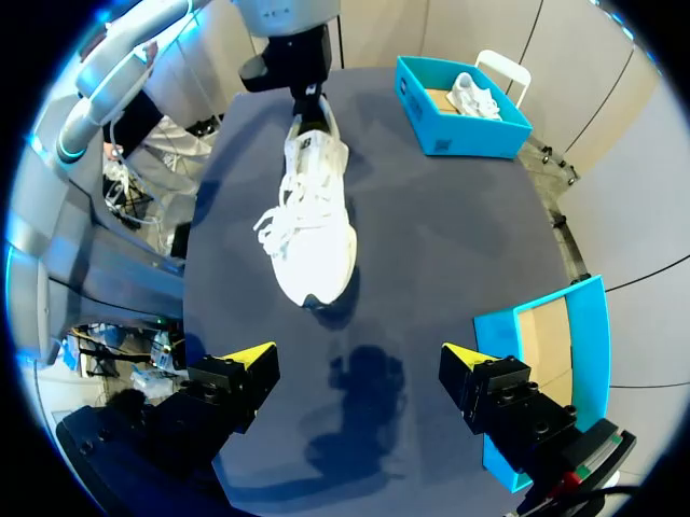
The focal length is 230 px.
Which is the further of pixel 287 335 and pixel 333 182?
pixel 287 335

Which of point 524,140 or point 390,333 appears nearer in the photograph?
point 390,333

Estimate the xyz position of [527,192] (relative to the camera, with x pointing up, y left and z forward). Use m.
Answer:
(0.206, -0.474, 0.491)

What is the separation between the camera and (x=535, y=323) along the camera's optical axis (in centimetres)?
38.9

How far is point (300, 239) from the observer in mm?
234

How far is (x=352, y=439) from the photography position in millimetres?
343

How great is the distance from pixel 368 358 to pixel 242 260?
33.4 cm

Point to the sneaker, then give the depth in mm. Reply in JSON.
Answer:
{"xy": [314, 226], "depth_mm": 232}

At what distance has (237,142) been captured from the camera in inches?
22.24

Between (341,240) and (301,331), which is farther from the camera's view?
(301,331)

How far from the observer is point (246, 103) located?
640 mm

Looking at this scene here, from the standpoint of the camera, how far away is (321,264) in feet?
0.758

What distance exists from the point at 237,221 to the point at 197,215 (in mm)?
151

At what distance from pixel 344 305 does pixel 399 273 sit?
0.401 ft

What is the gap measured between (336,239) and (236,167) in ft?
1.656

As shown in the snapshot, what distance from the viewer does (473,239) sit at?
452mm

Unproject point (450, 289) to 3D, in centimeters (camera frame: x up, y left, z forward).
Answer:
(-4.8, -17.7, 42.4)

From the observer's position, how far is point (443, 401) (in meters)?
0.361
